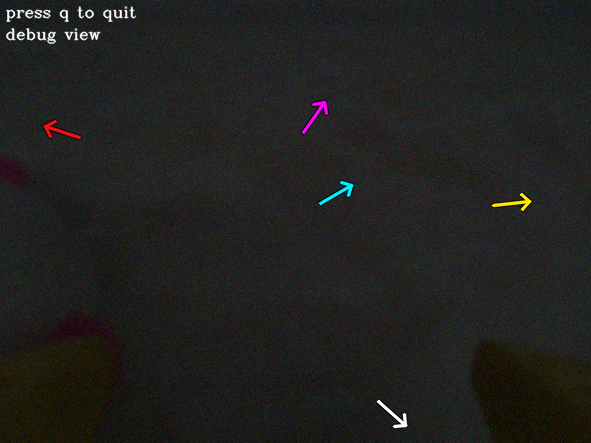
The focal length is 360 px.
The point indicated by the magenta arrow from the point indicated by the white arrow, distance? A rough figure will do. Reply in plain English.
The distance of the point indicated by the magenta arrow from the point indicated by the white arrow is about 228 millimetres.

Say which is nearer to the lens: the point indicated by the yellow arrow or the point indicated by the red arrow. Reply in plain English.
Looking at the point indicated by the yellow arrow and the point indicated by the red arrow, the camera sits closer to the point indicated by the yellow arrow.

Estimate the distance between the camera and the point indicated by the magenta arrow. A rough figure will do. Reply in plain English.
The depth of the point indicated by the magenta arrow is 286 millimetres.

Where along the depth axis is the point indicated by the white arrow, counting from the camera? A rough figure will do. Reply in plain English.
The distance between the lens and the point indicated by the white arrow is 139 millimetres.

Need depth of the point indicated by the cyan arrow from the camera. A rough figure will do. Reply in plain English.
Looking through the camera, the point indicated by the cyan arrow is about 226 millimetres away.

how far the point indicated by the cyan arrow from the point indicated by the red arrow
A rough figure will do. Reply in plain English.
The distance from the point indicated by the cyan arrow to the point indicated by the red arrow is 220 millimetres.

